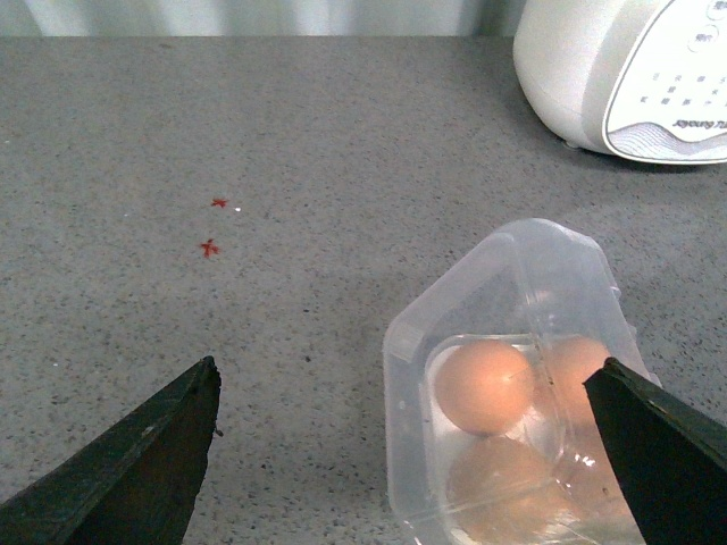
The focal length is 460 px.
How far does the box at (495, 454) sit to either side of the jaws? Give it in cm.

Looks like 4.3 cm to the right.

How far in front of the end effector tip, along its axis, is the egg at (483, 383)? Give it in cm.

The egg at (483, 383): 6.6 cm.

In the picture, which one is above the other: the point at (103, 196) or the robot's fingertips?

The point at (103, 196) appears above the robot's fingertips in the picture.

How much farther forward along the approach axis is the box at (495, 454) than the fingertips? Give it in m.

0.040 m forward.

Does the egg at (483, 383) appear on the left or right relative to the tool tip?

From what I can see, right.

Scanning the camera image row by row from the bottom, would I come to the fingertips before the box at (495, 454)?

No.

